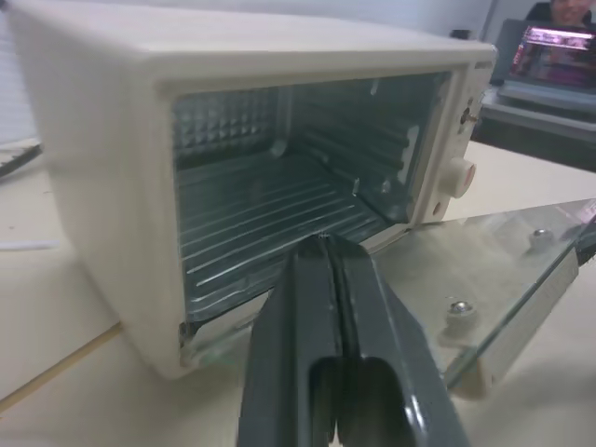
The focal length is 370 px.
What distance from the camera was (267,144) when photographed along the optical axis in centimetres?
42.2

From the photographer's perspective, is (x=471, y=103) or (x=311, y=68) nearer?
(x=311, y=68)

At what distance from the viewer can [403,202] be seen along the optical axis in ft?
1.058

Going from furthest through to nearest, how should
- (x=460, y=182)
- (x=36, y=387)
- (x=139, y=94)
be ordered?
(x=460, y=182) > (x=36, y=387) > (x=139, y=94)

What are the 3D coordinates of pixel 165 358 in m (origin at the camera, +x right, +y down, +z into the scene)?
(-0.068, 0.068, 0.186)

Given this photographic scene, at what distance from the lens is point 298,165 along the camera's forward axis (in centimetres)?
41.3

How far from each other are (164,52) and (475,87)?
0.752 feet

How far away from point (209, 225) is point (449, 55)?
209mm

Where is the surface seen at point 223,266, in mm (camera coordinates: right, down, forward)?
(-52, 29, 257)

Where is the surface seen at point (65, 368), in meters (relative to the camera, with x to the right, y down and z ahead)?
(-0.140, 0.087, 0.218)

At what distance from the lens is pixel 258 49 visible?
0.141 m

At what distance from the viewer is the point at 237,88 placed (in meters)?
0.148

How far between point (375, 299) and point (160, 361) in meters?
0.158

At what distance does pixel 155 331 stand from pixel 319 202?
208 mm

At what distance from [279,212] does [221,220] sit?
53mm

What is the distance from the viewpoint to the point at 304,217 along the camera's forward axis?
32.6cm

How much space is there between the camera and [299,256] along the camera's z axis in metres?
0.078

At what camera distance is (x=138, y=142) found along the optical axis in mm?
132

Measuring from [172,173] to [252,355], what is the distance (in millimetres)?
101

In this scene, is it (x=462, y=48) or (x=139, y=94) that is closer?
(x=139, y=94)

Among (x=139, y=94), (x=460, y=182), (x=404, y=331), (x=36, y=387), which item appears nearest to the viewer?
(x=404, y=331)

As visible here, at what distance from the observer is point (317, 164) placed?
414 millimetres

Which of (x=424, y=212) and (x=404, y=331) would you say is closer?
(x=404, y=331)
